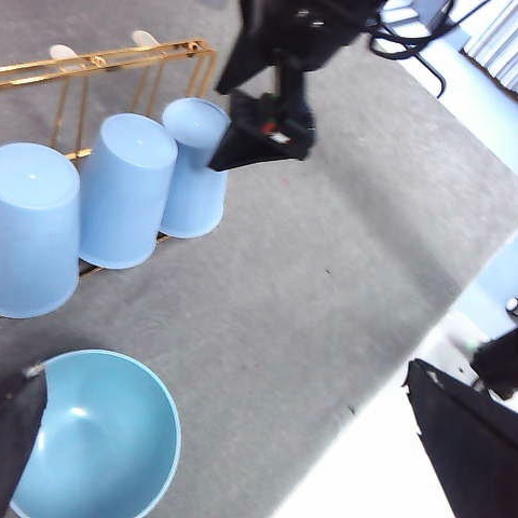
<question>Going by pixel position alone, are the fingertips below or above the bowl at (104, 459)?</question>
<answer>above</answer>
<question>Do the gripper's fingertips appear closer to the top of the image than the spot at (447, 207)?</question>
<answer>no</answer>
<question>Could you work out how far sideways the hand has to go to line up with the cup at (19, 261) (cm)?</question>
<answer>left 13.6 cm</answer>
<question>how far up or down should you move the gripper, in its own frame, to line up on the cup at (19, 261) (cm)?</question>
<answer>down 4.2 cm</answer>
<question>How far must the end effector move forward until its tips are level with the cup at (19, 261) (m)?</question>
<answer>0.193 m</answer>
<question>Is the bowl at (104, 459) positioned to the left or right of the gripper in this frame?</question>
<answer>left</answer>
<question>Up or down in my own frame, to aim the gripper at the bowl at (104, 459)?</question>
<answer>down</answer>
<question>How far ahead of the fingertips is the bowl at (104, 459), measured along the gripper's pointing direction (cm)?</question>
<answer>18.4 cm</answer>
